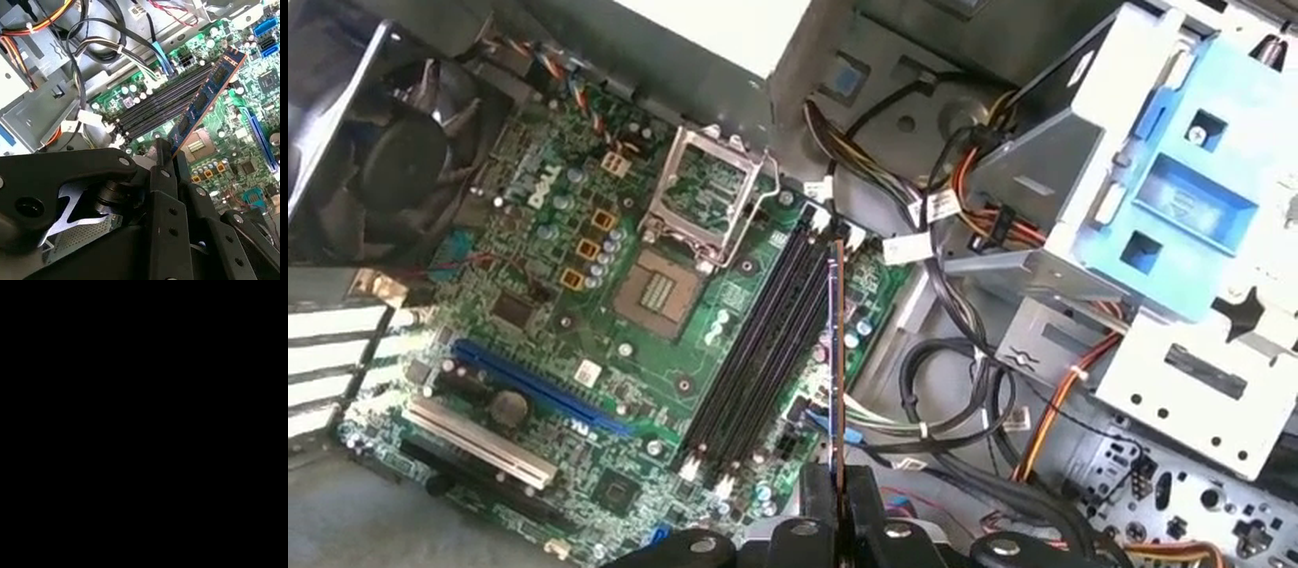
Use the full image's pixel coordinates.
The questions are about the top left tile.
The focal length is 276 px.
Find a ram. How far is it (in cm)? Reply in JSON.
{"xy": [208, 97], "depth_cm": 14.4}
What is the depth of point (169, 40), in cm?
30.2
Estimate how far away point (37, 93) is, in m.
0.247
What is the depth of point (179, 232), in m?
0.083
